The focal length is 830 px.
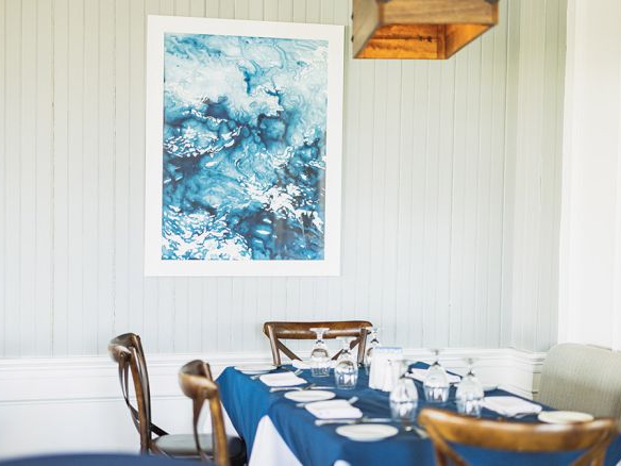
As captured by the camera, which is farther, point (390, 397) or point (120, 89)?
point (120, 89)

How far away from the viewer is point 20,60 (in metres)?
3.88

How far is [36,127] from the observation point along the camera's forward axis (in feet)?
12.8

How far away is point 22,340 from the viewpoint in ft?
12.8

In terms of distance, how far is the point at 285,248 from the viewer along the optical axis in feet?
13.6

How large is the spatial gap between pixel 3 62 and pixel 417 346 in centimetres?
248

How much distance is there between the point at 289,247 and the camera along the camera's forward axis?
415cm

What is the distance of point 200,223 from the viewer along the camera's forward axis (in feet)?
13.3

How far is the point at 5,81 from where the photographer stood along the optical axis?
12.7 ft

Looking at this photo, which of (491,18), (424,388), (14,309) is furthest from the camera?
(14,309)

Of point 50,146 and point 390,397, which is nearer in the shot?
point 390,397

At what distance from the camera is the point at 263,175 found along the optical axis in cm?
411

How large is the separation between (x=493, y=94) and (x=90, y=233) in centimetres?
222

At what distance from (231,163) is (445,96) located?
121 centimetres

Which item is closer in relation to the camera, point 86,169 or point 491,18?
point 491,18

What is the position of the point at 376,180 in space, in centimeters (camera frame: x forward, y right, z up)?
(429, 35, 27)

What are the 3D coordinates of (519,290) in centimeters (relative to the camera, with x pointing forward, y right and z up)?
(442, 112, -31)

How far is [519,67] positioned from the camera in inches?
174

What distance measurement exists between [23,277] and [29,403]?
597 millimetres

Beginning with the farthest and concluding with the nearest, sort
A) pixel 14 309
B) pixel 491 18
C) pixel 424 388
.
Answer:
pixel 14 309 > pixel 424 388 > pixel 491 18

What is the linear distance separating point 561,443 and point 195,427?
120cm

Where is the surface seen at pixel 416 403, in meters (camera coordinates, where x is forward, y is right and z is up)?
(2.89, 0.37, -0.60)

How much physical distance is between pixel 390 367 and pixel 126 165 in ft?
5.58
